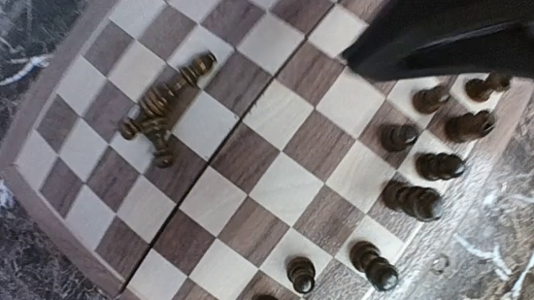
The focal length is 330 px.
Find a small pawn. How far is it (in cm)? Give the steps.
Position in the image: (441, 166)
Edge pixels: (440, 153), (440, 179)
Size in pixels = 179 - 153 = 26 px
Physical size ~ 1.3 cm
Distance = focal length * physical size / size in pixels = 330 * 1.3 / 26 = 16.5 cm
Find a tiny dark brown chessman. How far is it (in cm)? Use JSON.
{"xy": [469, 127], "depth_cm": 16.3}
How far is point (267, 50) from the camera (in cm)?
18.7
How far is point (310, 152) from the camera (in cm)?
18.5
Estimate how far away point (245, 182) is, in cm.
18.3
